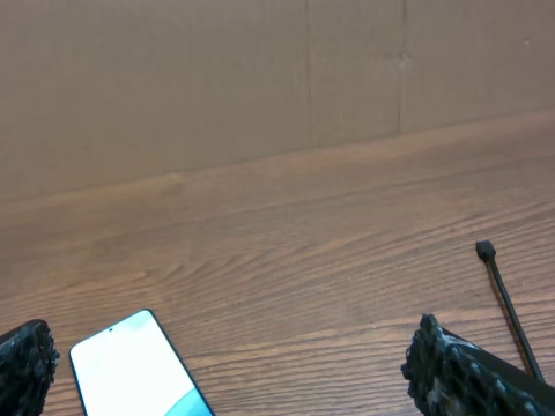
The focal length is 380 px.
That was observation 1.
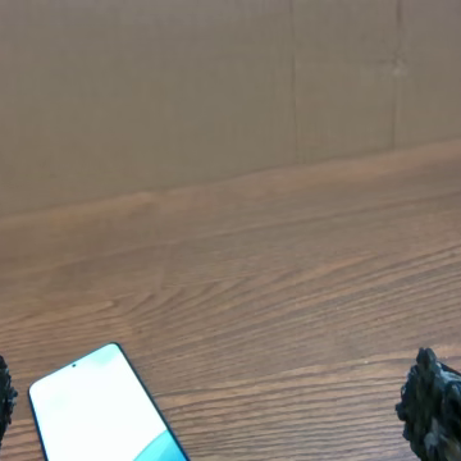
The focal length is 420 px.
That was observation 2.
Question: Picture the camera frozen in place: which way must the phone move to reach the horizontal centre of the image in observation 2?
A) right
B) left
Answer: A)

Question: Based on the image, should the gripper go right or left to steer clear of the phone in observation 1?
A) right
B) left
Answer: A)

